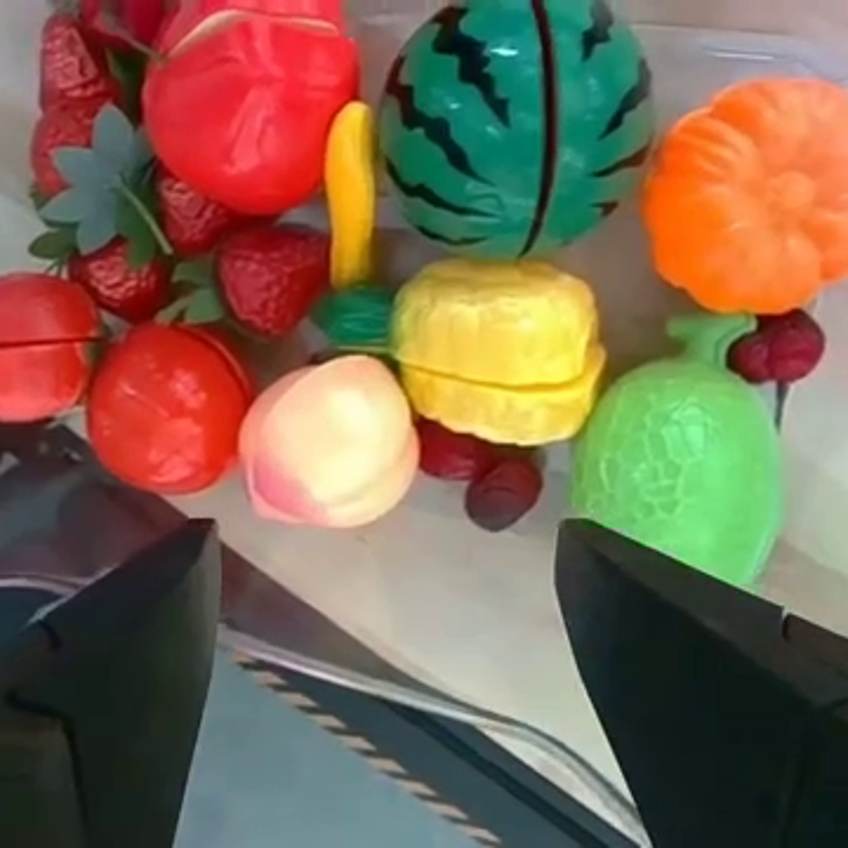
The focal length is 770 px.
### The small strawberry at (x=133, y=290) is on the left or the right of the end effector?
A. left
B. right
A

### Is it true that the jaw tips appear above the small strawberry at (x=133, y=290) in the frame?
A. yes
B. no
B

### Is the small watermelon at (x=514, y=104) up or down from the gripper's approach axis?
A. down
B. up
B

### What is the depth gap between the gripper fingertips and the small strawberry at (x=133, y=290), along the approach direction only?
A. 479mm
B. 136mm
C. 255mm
B

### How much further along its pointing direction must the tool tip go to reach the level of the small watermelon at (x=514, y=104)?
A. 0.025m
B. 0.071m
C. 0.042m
B

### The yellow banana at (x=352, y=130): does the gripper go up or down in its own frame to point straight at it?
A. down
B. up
B

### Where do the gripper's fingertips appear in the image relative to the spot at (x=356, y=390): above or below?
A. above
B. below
B

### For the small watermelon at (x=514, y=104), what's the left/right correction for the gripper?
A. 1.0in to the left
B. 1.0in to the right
B

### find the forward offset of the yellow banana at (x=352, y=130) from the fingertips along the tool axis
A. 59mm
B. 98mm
B

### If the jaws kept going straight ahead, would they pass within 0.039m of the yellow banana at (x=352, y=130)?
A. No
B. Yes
A

